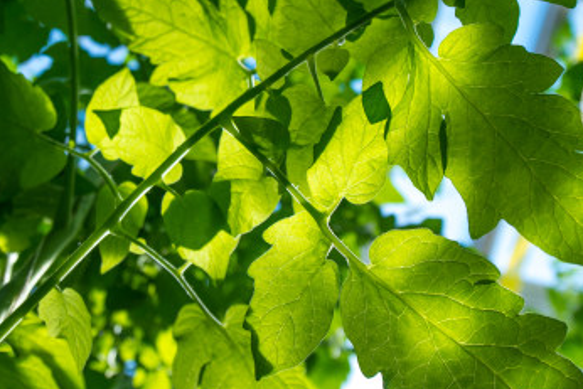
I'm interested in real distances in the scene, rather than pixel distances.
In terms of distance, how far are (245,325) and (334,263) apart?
0.06m

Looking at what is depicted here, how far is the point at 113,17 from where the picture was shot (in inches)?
16.0

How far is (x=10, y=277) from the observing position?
52 cm

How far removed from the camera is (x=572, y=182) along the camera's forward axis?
1.17 ft

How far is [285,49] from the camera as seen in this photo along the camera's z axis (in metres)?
0.38

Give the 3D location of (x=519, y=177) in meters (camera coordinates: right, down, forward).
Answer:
(0.10, -0.01, 0.36)

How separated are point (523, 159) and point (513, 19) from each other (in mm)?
82

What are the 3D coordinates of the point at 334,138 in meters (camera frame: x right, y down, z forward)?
(0.02, -0.03, 0.38)

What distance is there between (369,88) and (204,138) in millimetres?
105

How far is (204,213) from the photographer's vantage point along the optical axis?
0.42 metres

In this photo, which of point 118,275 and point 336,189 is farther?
point 118,275

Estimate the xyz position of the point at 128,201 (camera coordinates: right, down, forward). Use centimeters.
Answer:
(-8, 0, 37)

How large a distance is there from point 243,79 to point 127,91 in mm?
67

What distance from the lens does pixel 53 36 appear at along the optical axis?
766mm

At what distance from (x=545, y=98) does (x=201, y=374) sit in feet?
0.92

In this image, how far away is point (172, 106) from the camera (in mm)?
505

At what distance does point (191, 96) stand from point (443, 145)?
0.43ft

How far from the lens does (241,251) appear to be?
776 millimetres

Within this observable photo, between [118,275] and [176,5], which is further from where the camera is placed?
[118,275]

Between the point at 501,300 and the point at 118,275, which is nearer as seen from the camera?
the point at 501,300

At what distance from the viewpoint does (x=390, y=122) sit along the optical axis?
0.38 metres
